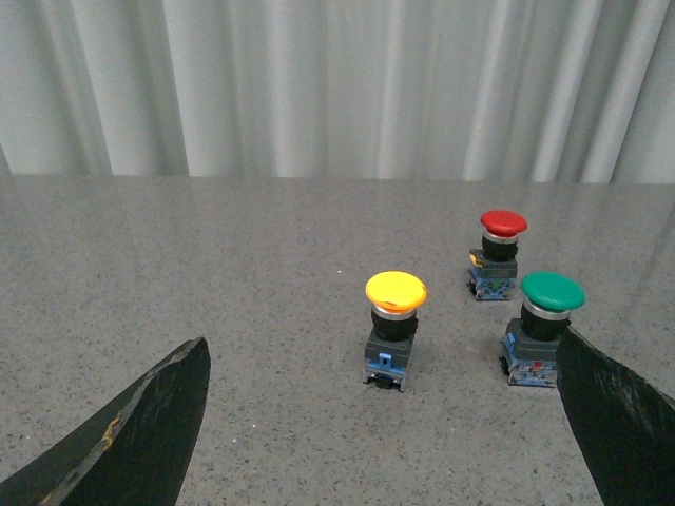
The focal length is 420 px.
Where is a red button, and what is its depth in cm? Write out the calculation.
Pixel: (502, 224)
Endpoints: (482, 223), (526, 223)
Size in the image = 526 - 482 = 44 px
True size ≈ 3.6 cm
Depth = focal length × true size / size in the image = 420 × 3.6 / 44 = 34.4 cm
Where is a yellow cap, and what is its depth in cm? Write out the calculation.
Pixel: (394, 290)
Endpoints: (365, 292), (426, 292)
Size in the image = 426 - 365 = 61 px
True size ≈ 3.8 cm
Depth = focal length × true size / size in the image = 420 × 3.8 / 61 = 26.2 cm
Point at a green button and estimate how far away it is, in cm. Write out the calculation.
Pixel: (550, 290)
Endpoints: (523, 291), (582, 291)
Size in the image = 582 - 523 = 59 px
True size ≈ 3.5 cm
Depth = focal length × true size / size in the image = 420 × 3.5 / 59 = 24.9 cm
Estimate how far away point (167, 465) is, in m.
0.08
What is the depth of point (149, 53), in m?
0.61
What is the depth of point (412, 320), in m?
0.27
